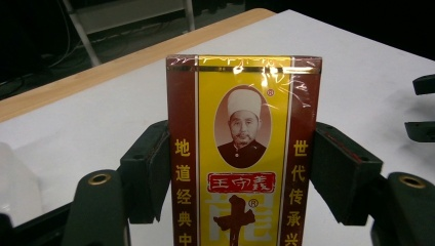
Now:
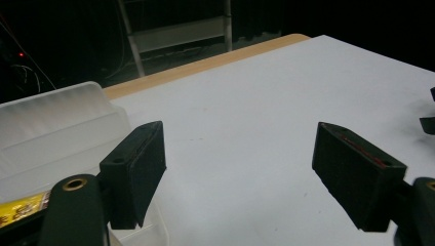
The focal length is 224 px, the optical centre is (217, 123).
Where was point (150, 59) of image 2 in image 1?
[103, 41]
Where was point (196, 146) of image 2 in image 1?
hidden
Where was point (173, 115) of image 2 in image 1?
[102, 134]
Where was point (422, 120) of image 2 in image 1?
[407, 125]
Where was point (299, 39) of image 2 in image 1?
[263, 15]
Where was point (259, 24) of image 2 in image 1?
out of view
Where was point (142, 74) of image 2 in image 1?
[94, 59]
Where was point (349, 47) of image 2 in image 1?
[318, 25]
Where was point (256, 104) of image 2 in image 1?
hidden
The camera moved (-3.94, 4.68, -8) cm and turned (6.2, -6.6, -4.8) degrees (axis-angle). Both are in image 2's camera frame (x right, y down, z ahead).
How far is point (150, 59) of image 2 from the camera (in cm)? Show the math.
Match in image 1: (103, 41)
Lens distortion: small
Without the rotation = (103, 41) rotated by (-6.2, 6.6, 4.8) degrees = (143, 63)
Parallax in x = 143 − 150 = -7 px, too small to triangulate
Depth by eye ≈ 184.2 cm
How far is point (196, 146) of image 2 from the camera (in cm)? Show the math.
Match in image 1: hidden, so can't triangulate
Depth by eye ≈ 30.9 cm
